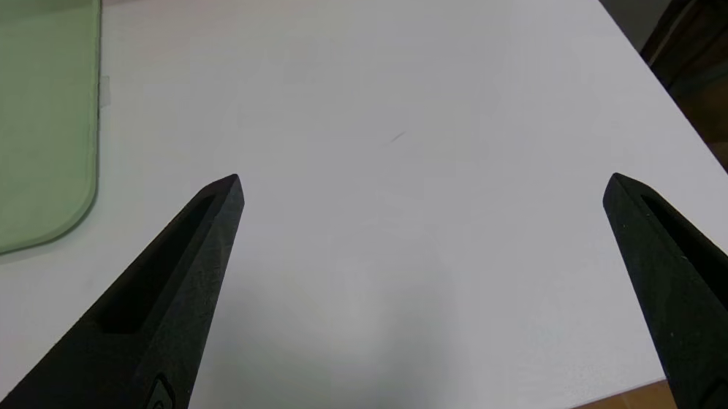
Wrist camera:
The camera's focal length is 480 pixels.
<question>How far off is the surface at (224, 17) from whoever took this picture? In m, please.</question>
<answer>~0.387 metres</answer>
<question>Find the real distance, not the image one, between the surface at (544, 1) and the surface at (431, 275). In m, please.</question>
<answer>~0.257 metres</answer>
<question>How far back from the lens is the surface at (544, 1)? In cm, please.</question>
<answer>~38.1 centimetres</answer>
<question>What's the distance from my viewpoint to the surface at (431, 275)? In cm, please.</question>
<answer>~27.3 centimetres</answer>
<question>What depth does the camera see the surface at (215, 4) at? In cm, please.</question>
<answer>~39.5 centimetres</answer>
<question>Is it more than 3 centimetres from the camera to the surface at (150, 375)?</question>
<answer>yes</answer>
